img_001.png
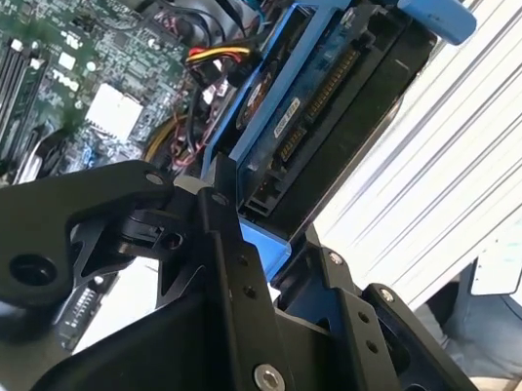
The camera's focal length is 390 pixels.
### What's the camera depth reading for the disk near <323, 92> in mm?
115 millimetres

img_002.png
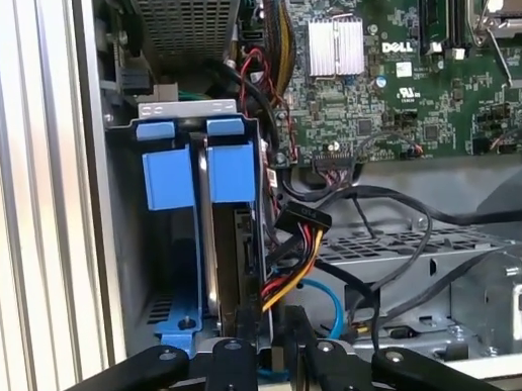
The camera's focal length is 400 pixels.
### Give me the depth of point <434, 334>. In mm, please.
247 millimetres

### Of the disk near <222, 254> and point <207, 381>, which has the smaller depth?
Point <207, 381>

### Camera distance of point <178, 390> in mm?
98 millimetres

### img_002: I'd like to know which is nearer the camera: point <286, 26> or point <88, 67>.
Point <88, 67>

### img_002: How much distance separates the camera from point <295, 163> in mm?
329 millimetres

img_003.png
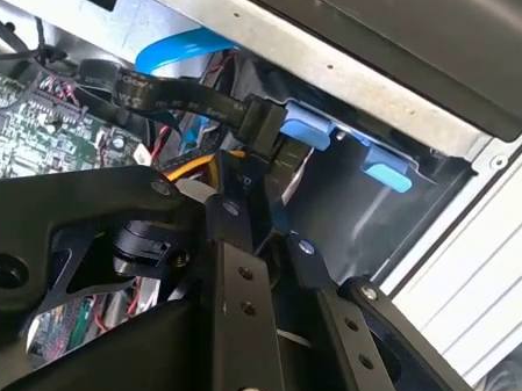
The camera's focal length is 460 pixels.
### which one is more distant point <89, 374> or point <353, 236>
Point <353, 236>

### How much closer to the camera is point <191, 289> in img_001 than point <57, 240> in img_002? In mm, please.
239 millimetres

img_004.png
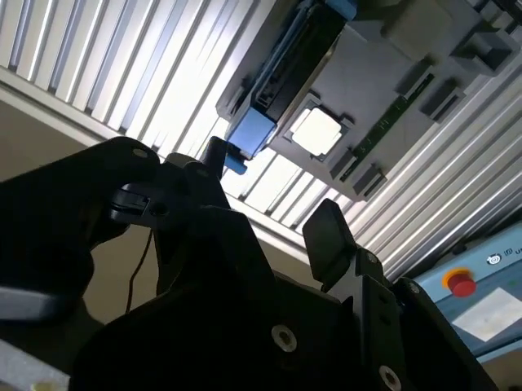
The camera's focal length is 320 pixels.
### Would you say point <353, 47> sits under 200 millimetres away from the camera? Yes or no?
No

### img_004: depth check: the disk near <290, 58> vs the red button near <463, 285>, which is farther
The red button

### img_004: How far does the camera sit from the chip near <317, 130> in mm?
337 millimetres

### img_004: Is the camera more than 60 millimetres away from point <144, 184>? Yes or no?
Yes

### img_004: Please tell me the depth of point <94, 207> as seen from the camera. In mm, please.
80 millimetres

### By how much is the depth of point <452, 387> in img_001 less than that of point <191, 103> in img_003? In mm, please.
20 millimetres

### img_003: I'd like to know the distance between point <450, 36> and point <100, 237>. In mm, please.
101 millimetres

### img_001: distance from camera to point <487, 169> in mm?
440 millimetres

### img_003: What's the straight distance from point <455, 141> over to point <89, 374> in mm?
118 millimetres

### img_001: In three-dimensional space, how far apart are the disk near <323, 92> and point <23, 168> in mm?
319 millimetres

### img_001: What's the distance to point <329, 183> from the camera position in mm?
122 millimetres

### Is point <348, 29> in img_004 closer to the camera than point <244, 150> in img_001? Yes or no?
No

